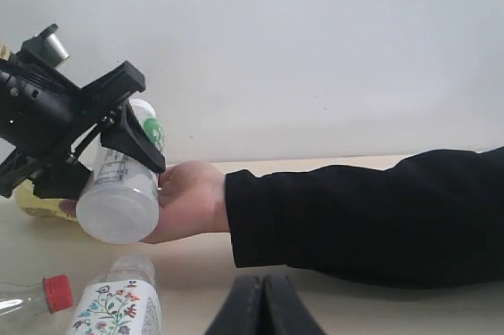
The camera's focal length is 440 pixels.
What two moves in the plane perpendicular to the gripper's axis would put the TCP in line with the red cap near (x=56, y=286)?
6.9 inches left; 5.8 inches down
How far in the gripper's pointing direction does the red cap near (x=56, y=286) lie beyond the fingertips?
9.3 inches
